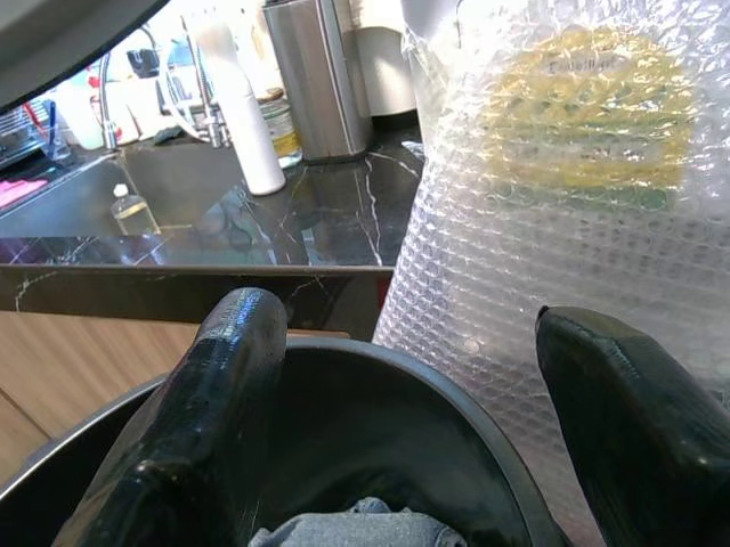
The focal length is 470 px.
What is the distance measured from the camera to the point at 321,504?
0.332 meters

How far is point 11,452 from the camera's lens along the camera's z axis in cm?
87.9

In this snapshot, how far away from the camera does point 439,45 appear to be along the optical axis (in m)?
0.189

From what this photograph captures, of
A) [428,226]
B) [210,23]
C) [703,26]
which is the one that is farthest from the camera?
[210,23]

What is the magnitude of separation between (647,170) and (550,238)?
44mm

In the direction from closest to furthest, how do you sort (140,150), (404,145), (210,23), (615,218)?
(615,218), (210,23), (404,145), (140,150)

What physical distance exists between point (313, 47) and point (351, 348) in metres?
0.537

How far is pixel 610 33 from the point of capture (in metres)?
0.152

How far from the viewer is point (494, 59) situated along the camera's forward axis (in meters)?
0.176

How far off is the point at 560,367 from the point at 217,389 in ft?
0.208

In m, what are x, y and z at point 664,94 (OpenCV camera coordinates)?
(0.098, -0.060, 0.154)

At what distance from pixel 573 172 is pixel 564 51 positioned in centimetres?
4.4

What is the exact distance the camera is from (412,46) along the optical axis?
0.202 meters

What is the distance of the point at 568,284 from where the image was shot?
20.3 cm

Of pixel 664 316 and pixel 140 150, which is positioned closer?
pixel 664 316

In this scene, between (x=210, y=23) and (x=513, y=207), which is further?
(x=210, y=23)

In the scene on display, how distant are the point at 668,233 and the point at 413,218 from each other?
0.116 meters

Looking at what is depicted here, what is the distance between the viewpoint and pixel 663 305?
0.623 feet

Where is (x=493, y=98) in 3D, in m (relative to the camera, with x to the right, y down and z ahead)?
(0.048, -0.069, 0.181)

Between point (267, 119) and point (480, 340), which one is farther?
point (267, 119)

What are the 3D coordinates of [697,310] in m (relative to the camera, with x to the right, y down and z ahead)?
(0.131, 0.015, 0.185)

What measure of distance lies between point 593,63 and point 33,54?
0.166m

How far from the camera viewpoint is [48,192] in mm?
919
